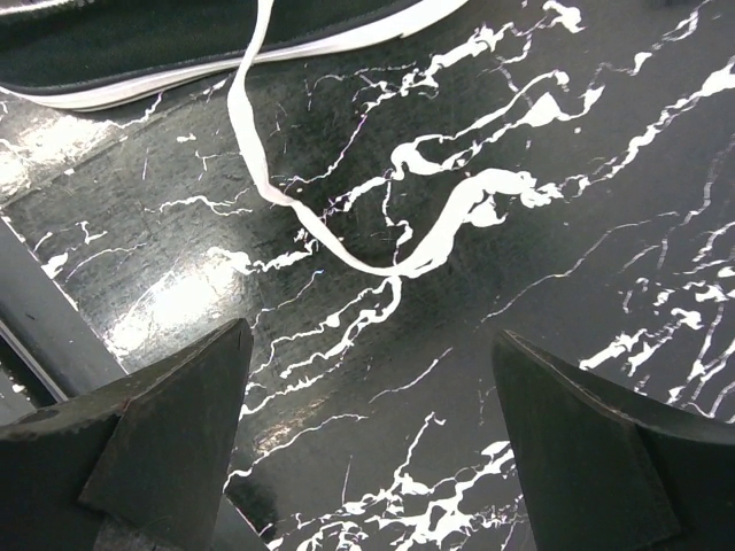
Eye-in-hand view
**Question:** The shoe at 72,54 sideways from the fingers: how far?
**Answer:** 4.2 inches left

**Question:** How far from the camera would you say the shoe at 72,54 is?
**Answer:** approximately 6.4 inches

